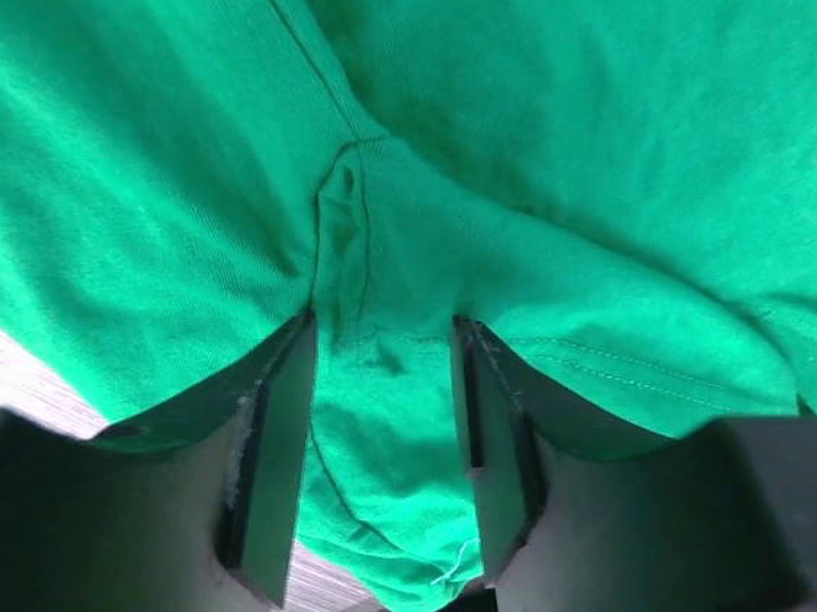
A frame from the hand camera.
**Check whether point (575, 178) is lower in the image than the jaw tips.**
no

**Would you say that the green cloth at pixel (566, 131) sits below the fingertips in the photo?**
no

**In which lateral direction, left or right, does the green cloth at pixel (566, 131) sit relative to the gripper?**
right

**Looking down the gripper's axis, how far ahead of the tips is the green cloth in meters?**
0.027 meters

